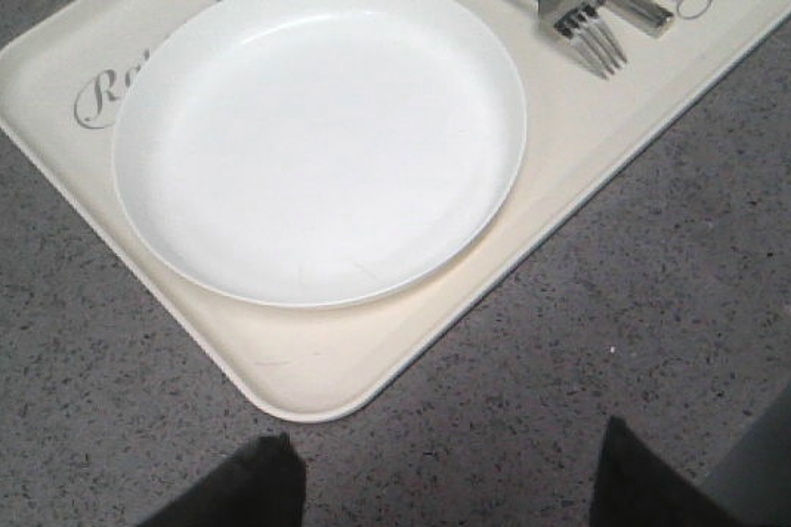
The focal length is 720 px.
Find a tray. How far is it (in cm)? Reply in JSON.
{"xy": [306, 366], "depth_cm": 29.6}
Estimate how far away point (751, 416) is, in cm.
27.8
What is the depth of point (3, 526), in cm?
27.6
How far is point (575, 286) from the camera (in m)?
0.31
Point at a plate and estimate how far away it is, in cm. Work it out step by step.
Location: (317, 151)
Edges: (113, 153), (522, 153)
Span in the image = 522 - 113 = 409 px
Actual span ≈ 18.2 cm
Depth = focal length · actual span / span in the image = 720 · 18.2 / 409 = 32.0 cm
